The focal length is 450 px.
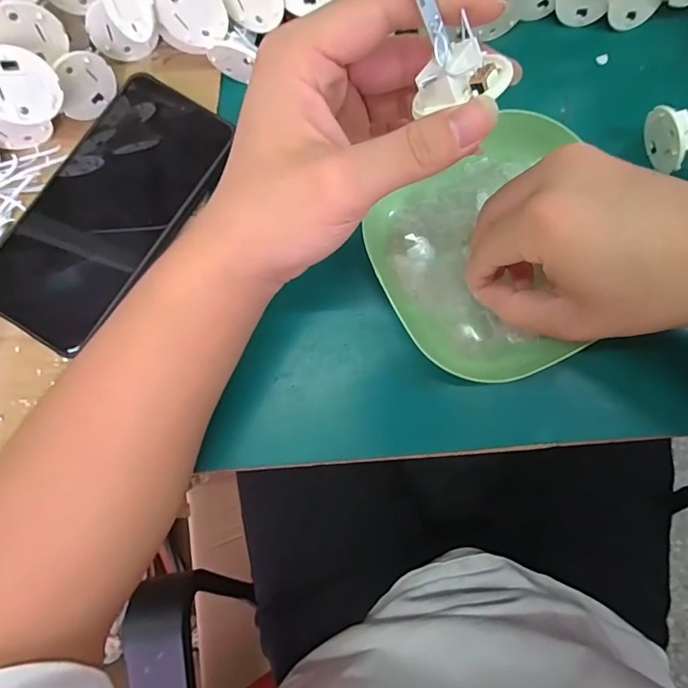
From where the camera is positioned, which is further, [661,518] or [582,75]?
[661,518]

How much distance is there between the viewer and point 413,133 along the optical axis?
0.474 ft

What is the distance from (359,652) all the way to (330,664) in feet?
0.08

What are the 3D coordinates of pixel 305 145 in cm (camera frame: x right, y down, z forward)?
(-1.2, -6.9, 15.2)

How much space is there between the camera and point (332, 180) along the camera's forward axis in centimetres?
14.3

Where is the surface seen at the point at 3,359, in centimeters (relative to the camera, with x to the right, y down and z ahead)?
(-19.1, 0.6, 28.2)

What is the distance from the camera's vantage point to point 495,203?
206 millimetres

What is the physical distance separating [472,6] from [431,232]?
0.439ft

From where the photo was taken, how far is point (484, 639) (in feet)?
1.20

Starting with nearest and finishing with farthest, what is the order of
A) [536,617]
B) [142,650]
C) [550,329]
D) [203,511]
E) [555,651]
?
[550,329] → [555,651] → [536,617] → [142,650] → [203,511]

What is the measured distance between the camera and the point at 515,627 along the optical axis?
0.37 metres

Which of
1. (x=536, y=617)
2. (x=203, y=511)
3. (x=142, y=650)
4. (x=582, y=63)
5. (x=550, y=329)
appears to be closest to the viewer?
(x=550, y=329)

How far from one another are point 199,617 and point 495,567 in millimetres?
450

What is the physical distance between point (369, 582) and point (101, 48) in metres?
0.47

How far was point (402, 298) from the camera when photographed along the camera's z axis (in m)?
0.26

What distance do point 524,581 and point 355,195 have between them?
1.319ft

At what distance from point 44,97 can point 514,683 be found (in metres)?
0.47

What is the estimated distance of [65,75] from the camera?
0.851ft

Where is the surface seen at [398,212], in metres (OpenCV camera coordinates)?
(0.035, -0.082, 0.269)

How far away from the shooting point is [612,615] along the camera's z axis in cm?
41.4

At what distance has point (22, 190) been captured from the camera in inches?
11.16

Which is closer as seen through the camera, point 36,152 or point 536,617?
point 36,152

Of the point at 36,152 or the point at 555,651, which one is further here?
the point at 555,651
